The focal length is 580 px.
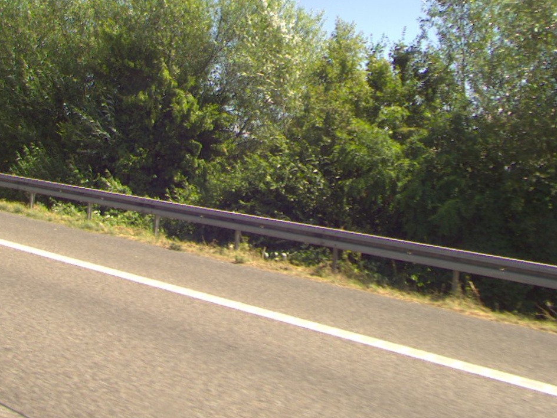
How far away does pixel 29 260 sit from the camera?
25.3 ft

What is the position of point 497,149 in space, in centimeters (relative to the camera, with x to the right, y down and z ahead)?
(461, -123, 1292)

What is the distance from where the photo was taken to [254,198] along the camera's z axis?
13956 millimetres

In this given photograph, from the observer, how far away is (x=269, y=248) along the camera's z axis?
1364 cm

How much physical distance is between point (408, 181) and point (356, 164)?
43.5 inches

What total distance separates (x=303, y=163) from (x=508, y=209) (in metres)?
4.23

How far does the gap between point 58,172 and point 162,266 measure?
9.56 metres

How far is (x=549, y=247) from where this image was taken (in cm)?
1191

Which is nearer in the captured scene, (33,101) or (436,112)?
(436,112)

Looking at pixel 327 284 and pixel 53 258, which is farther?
pixel 327 284

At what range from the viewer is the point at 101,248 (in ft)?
31.1

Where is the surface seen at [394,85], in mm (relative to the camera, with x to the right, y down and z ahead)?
(2632, -2739, 13635)

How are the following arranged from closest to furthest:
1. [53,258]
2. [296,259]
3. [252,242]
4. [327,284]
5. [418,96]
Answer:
[53,258] < [327,284] < [296,259] < [252,242] < [418,96]

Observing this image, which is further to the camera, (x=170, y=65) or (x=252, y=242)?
(x=170, y=65)

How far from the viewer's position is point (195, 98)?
17844mm

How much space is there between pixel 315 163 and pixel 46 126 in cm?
935

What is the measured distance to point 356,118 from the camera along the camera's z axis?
46.0 feet

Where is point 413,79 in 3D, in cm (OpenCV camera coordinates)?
(319, -298, 1423)

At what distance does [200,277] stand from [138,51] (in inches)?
469

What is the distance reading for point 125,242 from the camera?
35.3 ft

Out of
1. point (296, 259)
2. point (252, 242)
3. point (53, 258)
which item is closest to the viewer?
point (53, 258)

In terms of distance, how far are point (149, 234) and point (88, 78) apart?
25.5ft

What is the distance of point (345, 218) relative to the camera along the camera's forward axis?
1309 centimetres
